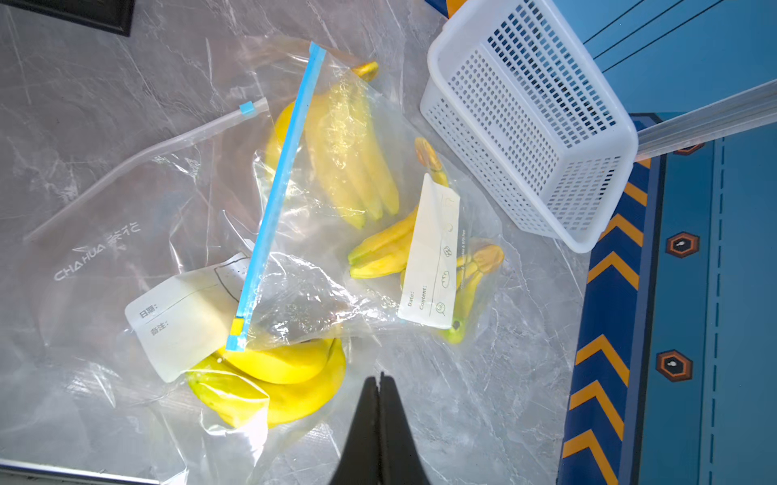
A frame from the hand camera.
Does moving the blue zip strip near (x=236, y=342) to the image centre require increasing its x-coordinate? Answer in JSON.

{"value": "yes"}

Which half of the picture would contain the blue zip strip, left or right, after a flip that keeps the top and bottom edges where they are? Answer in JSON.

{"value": "right"}

